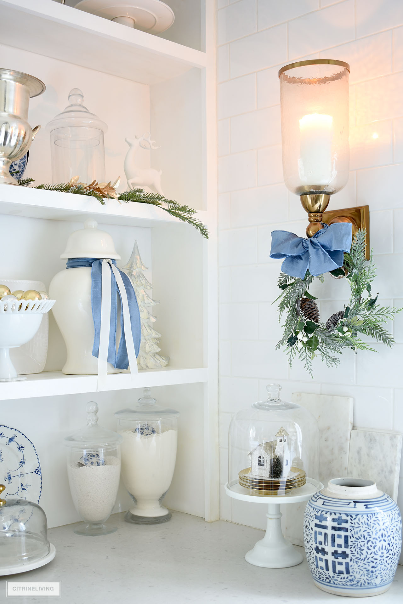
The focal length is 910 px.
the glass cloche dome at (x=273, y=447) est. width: 0.18 metres.
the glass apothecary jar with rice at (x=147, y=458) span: 0.30 metres.
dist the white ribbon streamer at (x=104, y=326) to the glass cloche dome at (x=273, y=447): 0.42 metres.
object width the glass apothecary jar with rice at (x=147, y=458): 0.12 metres.
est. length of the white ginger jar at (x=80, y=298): 0.32 metres.
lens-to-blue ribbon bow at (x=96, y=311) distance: 1.86 metres.
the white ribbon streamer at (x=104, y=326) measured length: 0.26 metres.
